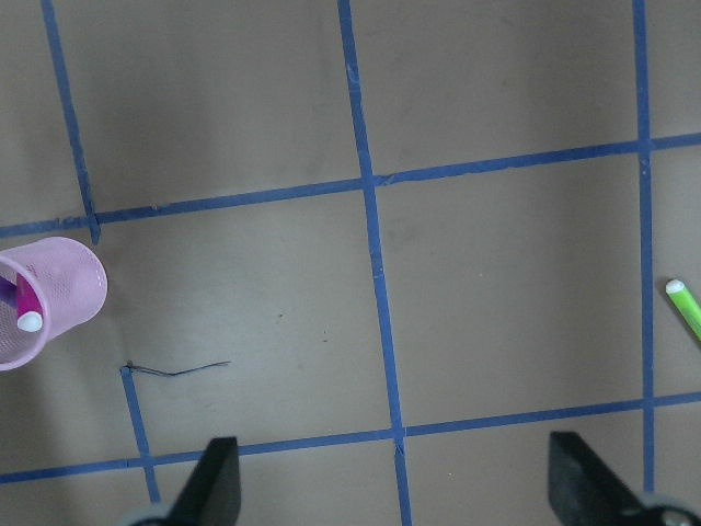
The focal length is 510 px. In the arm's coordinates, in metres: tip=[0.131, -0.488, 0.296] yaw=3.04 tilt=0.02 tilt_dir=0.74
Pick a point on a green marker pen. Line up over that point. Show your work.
Green marker pen: pixel (677, 290)
Spot straight below the gripper: (371, 284)
Error right in the image ≈ 0.266 m
Error up in the image ≈ -0.010 m
Image right, in the arm's axes = (cos(yaw), sin(yaw)) = (cos(3.04), sin(3.04)) = (-0.995, 0.101)
Image up, in the arm's axes = (-sin(yaw), cos(yaw)) = (-0.101, -0.995)
Move = error right · image right + error up · image up = 0.266 · (-0.995, 0.101) + (-0.010) · (-0.101, -0.995) = (-0.264, 0.037) m
New position = tip + move = (0.131, -0.488) + (-0.264, 0.037) = (-0.133, -0.451) m
Length of the move = √((-0.264)² + 0.037²) = 0.267 m
Lined up before the move (within 0.02 m)? 0.267 ≥ 0.02, so no
